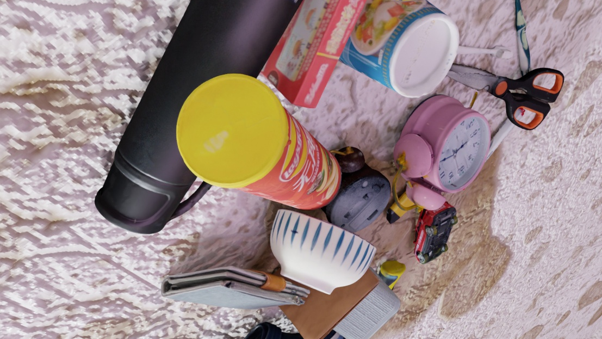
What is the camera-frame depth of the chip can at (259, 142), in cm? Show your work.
Opposite edges: (201, 83), (318, 208)
Real size parallel to the image plane ≈ 14.0 cm
Size in pixels = √((318 − 201)² + (208 − 83)²) = 171 px
Focal length ≈ 500 px
Distance from the camera = focal length × real size ÷ size in pixels = 500 × 14.0 ÷ 171 = 40.9 cm
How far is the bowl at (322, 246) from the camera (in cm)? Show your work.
Opposite edges: (271, 226), (369, 267)
Real size parallel to the image plane ≈ 11.5 cm
Size in pixels = √((369 − 271)² + (267 − 226)²) = 106 px
Distance from the camera = focal length × real size ÷ size in pixels = 500 × 11.5 ÷ 106 = 54.2 cm
